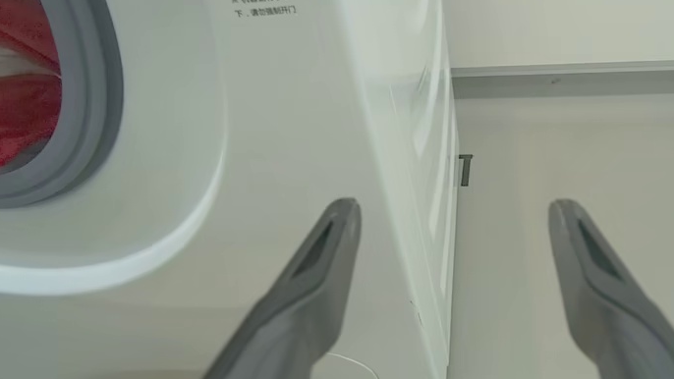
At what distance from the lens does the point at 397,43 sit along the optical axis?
0.307 m

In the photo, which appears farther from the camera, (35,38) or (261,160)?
(35,38)

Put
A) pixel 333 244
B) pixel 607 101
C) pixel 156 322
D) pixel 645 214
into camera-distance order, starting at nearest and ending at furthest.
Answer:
pixel 333 244 < pixel 156 322 < pixel 645 214 < pixel 607 101

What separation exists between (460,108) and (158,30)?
66.3cm

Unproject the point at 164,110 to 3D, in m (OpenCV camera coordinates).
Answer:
(-0.093, -0.044, 0.285)

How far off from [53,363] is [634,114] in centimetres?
82.6

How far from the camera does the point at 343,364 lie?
0.409m

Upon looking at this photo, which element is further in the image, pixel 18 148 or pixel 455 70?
pixel 455 70

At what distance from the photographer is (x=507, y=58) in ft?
2.513

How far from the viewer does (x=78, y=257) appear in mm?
398

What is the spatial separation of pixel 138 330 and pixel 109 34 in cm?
25.2

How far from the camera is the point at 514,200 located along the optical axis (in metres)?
0.645

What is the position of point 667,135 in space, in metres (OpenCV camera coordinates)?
(0.508, -0.082, 0.664)

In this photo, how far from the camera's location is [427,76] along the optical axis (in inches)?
16.62

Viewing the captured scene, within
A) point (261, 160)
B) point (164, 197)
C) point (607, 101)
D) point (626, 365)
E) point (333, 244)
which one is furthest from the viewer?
point (607, 101)

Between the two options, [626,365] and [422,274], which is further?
[422,274]

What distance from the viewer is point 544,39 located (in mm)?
728

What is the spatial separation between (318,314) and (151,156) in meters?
0.257

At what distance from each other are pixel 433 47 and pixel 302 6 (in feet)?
0.954

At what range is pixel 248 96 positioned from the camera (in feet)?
0.802

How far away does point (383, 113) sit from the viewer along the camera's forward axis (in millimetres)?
264

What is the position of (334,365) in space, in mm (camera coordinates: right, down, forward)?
(-1, 145, 413)

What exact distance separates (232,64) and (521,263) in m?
0.451
